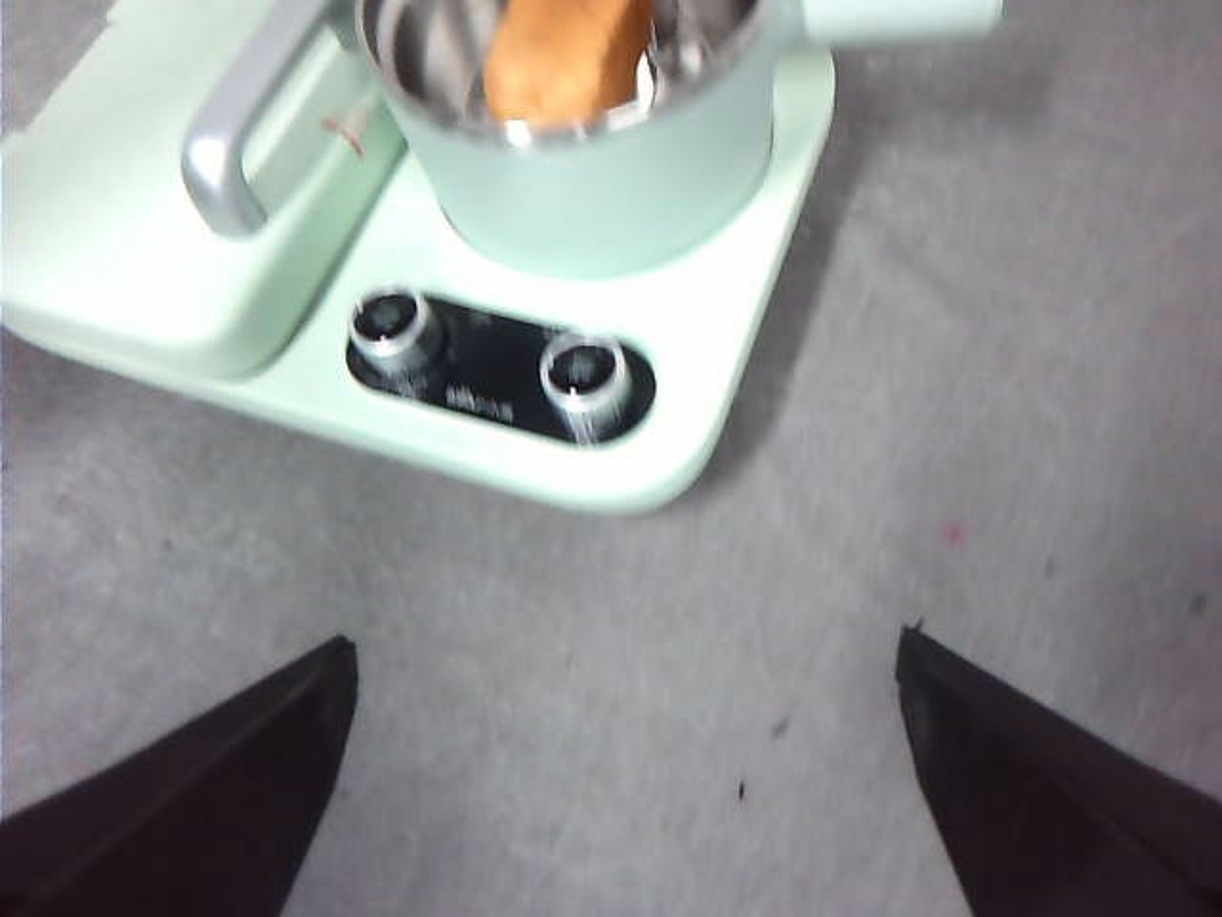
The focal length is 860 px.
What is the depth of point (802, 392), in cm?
38.7
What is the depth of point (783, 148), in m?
0.376
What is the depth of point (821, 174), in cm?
43.6
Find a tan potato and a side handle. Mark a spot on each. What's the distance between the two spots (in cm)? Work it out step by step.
Tan potato: pixel (562, 58), depth ≈ 30.8 cm
Side handle: pixel (222, 125), depth ≈ 33.0 cm
Offset in the image plane ≈ 13.2 cm
Depth offset = 33.0 − 30.8 = 2.2 cm
Distance = √(offset in the image plane² + depth offset²) = √(13.2² + 2.2²) = 13.4 cm
